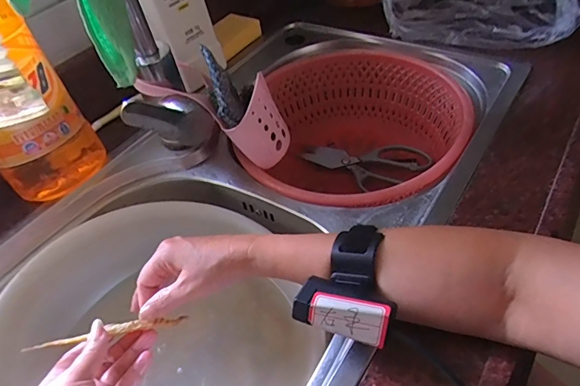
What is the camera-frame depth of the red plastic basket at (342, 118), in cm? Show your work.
Edges: (234, 147), (466, 145)
Real span parallel to the image plane ~ 32.4 cm
Span in the image = sqrt((466 - 234)**2 + (147 - 145)**2) = 232 px
Focal length ~ 430 px
Distance = focal length * real span / span in the image = 430 * 32.4 / 232 = 60.1 cm
